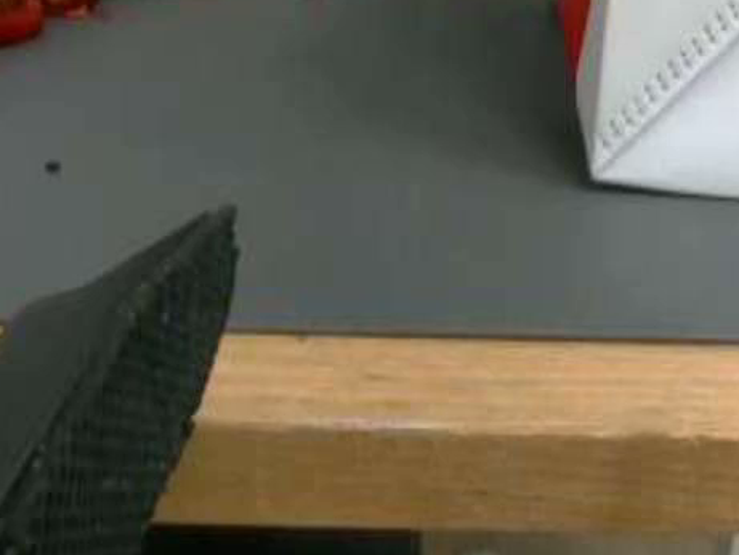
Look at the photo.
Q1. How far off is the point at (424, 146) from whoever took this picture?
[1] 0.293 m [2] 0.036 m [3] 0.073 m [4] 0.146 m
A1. 1

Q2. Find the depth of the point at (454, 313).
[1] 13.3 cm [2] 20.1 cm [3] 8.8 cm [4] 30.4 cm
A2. 2

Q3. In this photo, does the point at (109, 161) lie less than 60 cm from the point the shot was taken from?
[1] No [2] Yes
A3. 2

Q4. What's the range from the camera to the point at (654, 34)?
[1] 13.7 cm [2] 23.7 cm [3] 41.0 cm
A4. 2

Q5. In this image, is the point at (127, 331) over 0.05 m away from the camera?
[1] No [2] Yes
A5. 2

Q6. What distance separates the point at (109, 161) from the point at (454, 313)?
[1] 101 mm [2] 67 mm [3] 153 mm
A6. 3

